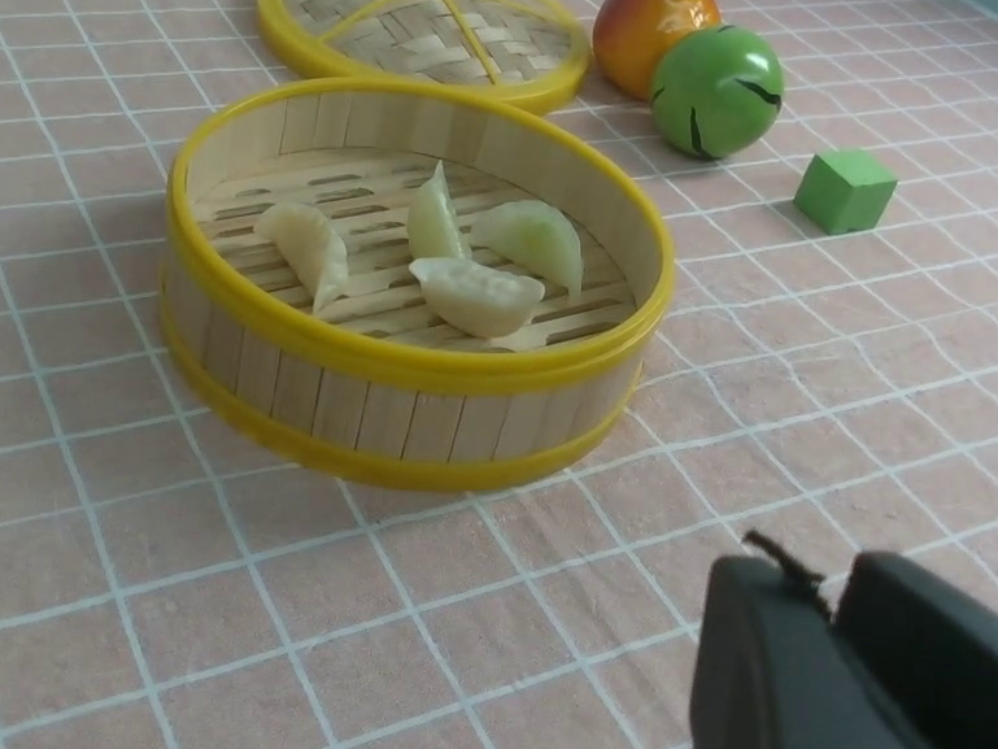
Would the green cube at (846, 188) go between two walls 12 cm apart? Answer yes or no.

Yes

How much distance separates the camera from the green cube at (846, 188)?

66 cm

